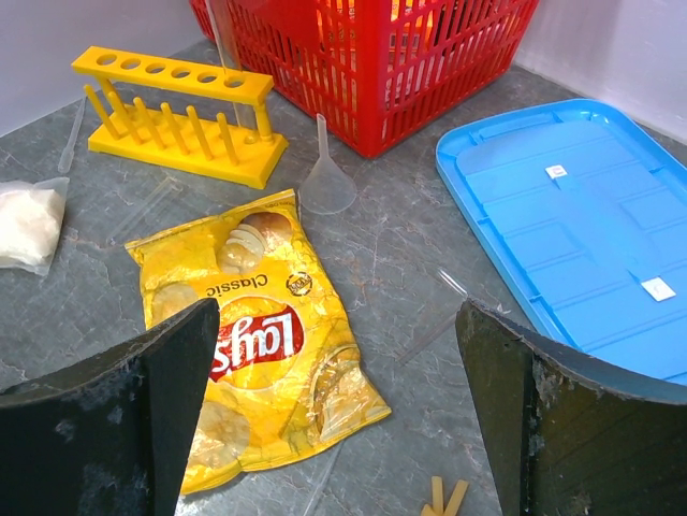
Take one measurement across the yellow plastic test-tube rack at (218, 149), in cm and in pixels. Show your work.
Actual size ≈ 21.2 cm
Edge pixels: (90, 100), (280, 134)
Size in the image = √((280 - 90)² + (134 - 100)²) = 193 px
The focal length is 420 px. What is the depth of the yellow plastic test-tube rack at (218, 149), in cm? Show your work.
Depth = focal length × actual size / size in the image = 420 × 21.2 / 193 = 46.1 cm
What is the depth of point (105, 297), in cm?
39.9
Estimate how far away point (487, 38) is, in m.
0.460
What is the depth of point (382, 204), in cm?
45.0
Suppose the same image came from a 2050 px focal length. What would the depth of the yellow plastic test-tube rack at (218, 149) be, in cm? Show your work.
Depth = focal length × actual size / size in the image = 2050 × 21.2 / 193 = 225.2 cm
